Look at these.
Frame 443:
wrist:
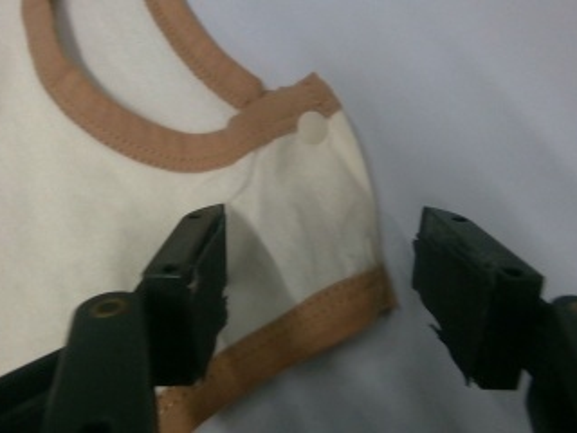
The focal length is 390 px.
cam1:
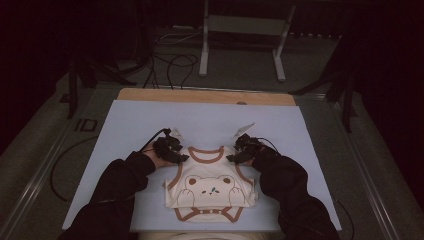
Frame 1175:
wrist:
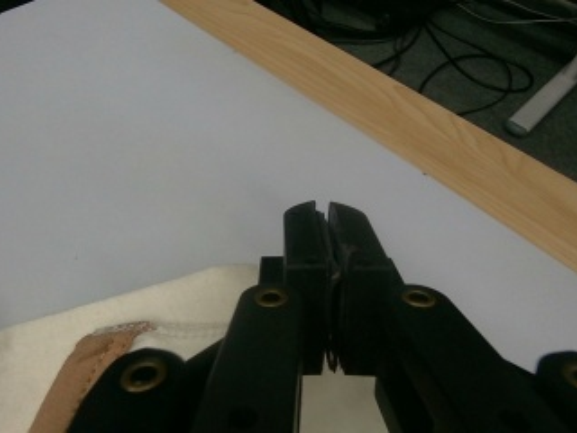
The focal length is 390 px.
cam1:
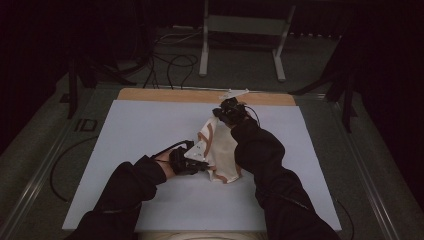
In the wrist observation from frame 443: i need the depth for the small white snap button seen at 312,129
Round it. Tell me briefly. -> The small white snap button seen at 312,129 lies at roughly 0.11 m from the camera.
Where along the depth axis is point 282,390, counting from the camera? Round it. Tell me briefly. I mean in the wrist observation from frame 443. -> Seen from the camera, point 282,390 lies at a depth of 0.10 m.
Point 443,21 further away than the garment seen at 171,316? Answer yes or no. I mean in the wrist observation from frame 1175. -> yes
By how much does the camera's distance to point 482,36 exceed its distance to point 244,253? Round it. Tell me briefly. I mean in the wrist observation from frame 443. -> The difference in camera distance, point 482,36 minus point 244,253, is 0.03 m.
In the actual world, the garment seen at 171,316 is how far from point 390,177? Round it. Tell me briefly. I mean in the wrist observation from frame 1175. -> As the crow flies, the garment seen at 171,316 to point 390,177 is 0.17 m.
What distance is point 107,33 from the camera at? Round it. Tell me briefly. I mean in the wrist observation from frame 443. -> The distance from the camera to point 107,33 is 0.12 m.
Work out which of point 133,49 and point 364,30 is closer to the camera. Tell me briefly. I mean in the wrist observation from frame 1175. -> Out of point 133,49 and point 364,30, closest to the camera is point 133,49.
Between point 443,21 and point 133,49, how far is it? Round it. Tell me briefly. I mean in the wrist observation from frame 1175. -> Straight-line distance, point 133,49 to point 443,21: 1.57 m.
